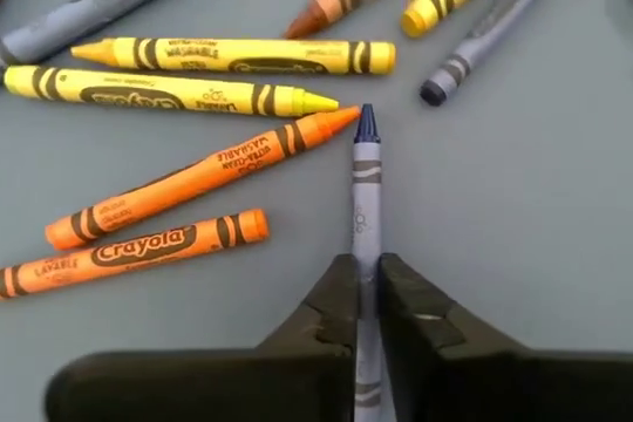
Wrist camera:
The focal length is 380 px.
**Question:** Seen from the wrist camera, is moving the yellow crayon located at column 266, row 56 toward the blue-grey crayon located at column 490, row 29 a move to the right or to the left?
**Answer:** right

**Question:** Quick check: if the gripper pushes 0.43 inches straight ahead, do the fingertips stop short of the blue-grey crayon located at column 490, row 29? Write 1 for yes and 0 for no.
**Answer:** 1

